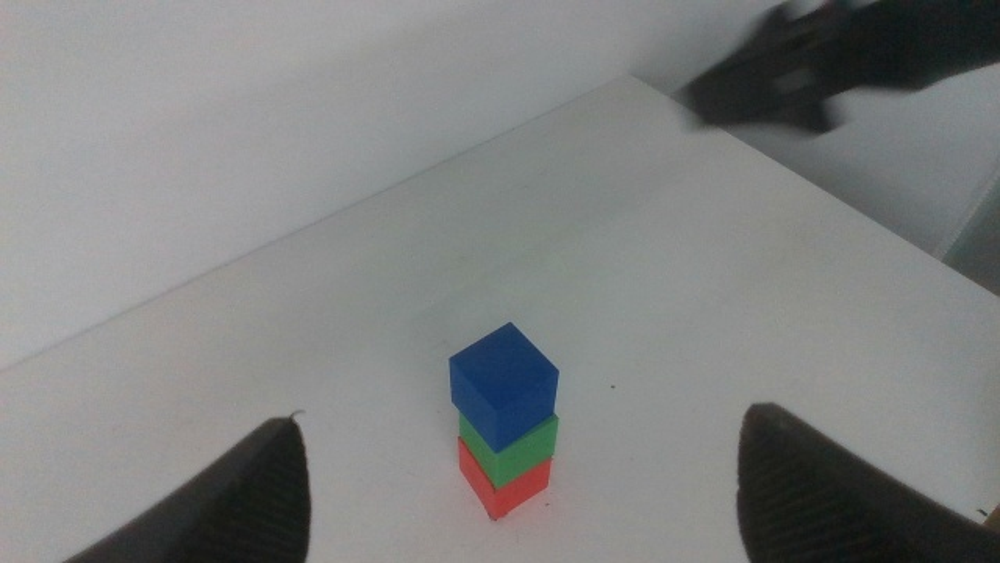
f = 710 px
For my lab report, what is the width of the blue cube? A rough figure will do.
approx. 6 cm
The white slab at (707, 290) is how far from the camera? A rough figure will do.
approx. 67 cm
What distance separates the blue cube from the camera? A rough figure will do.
approx. 43 cm
